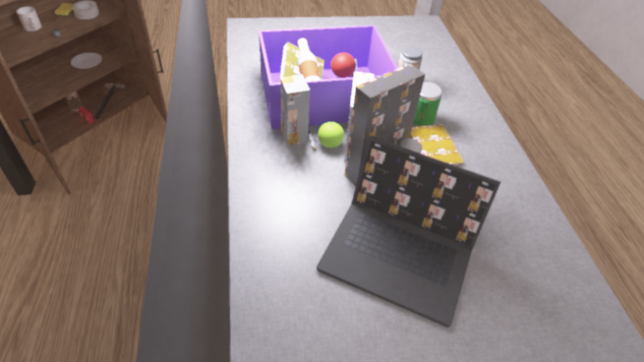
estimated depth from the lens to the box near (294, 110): 4.3 ft
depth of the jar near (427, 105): 4.7 ft
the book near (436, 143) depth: 4.7 ft
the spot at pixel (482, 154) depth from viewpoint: 4.7 ft
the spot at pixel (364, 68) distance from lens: 5.6 ft
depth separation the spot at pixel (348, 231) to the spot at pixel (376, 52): 1.3 ft
